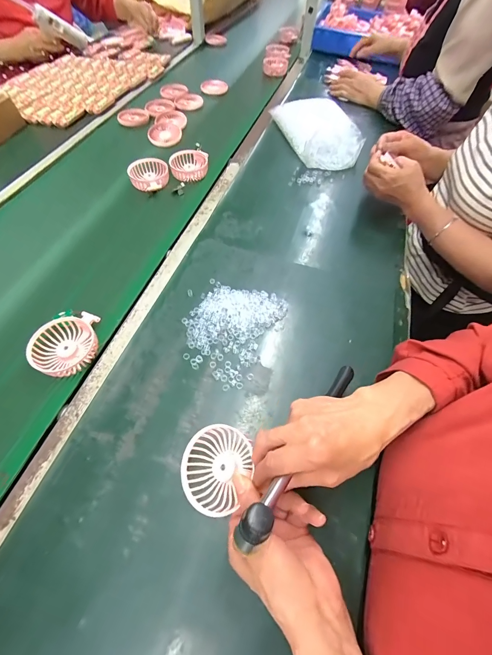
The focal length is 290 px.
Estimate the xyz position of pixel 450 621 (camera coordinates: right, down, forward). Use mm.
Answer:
(136, 195, 192)

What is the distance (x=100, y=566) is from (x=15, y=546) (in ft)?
0.300

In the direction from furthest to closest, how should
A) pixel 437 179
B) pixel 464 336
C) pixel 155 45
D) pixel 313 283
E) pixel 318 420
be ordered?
pixel 155 45 → pixel 437 179 → pixel 313 283 → pixel 464 336 → pixel 318 420

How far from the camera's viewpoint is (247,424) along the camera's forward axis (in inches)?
15.16

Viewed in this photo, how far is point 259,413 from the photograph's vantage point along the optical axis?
392 mm

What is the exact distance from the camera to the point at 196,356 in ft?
1.416

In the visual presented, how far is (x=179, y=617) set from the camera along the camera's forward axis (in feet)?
0.935

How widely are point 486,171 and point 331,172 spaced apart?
31.4 centimetres

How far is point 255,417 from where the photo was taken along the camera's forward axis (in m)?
0.390

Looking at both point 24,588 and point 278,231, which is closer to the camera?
point 24,588

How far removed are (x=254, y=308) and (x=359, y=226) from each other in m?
0.323

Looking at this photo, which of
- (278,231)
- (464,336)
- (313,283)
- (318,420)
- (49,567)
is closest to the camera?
(318,420)

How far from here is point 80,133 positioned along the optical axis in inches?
30.32

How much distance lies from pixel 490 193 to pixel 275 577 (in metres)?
0.645

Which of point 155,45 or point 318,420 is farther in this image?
point 155,45

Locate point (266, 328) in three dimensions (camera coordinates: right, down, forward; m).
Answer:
(0.033, 0.001, 0.464)

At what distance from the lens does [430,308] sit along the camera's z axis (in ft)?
2.136

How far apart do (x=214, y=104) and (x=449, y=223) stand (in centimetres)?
75.4

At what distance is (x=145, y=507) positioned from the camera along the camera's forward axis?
33.2 cm

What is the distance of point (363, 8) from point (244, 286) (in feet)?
5.011

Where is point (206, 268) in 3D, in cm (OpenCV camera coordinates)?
(-7.2, -10.7, 52.5)

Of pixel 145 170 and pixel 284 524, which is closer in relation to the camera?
pixel 284 524

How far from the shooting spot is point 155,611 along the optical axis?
0.935 ft
